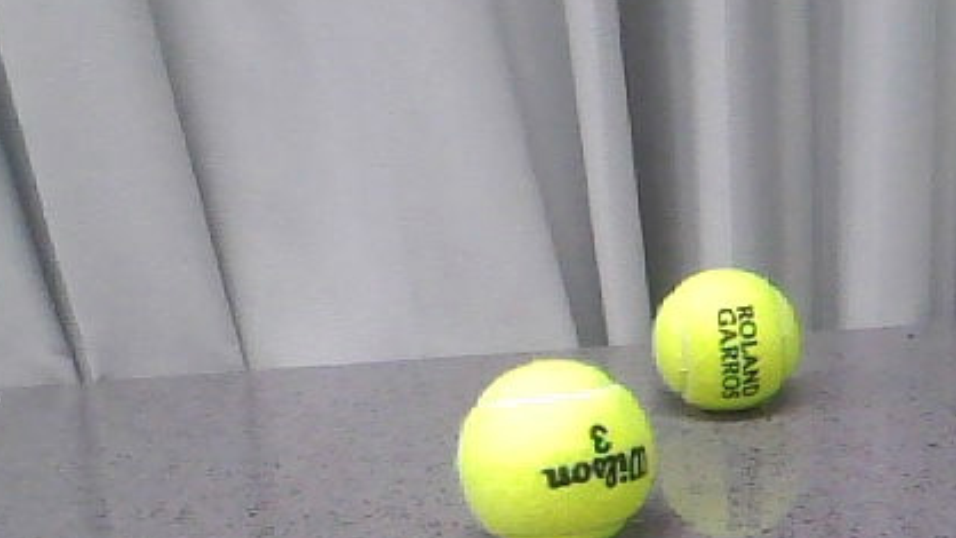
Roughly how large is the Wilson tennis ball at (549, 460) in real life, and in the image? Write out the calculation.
Physical size ≈ 6.6 cm
Edge pixels: (484, 526), (623, 387)
Apparent size = √((623 − 484)² + (526 − 387)²) = 197 px
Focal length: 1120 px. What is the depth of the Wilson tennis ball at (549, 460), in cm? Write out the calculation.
Distance = focal length × physical size / apparent size = 1120 × 6.6 / 197 = 37.5 cm
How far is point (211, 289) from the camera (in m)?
0.653
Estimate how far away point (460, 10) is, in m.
0.608
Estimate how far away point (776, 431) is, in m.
0.503
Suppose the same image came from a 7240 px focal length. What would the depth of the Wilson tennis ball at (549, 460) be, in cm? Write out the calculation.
Distance = focal length × physical size / apparent size = 7240 × 6.6 / 197 = 242.6 cm
